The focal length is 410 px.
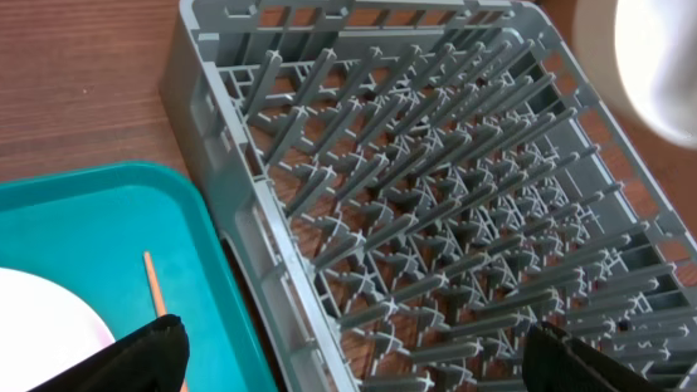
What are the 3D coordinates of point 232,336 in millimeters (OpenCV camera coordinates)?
(-86, 104, 305)

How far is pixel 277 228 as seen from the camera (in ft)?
0.828

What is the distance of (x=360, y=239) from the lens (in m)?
0.285

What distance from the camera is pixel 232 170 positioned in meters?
0.278

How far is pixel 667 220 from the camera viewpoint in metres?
0.487

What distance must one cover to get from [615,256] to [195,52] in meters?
0.546

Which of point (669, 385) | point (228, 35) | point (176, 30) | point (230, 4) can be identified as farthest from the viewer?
point (669, 385)

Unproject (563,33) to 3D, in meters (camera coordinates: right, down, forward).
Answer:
(0.415, -0.316, 0.774)

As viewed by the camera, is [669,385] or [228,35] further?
[669,385]

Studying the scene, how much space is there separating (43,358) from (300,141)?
250 millimetres

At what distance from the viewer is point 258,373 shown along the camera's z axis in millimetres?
295

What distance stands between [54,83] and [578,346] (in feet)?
1.309

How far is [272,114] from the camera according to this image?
1.321 feet

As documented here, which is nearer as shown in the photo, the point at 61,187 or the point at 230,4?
the point at 61,187

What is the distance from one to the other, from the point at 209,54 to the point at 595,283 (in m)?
0.513

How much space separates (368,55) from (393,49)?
11.1 cm

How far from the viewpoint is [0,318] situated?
0.825 ft

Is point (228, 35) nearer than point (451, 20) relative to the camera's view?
Yes

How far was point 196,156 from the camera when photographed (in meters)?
0.326

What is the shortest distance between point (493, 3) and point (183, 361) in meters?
0.529

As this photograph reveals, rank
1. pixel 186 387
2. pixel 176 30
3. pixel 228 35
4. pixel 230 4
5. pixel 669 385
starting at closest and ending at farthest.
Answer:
pixel 186 387
pixel 176 30
pixel 230 4
pixel 228 35
pixel 669 385

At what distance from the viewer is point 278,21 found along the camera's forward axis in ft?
1.208

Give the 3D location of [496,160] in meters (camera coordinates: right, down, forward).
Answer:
(0.192, -0.047, 0.525)
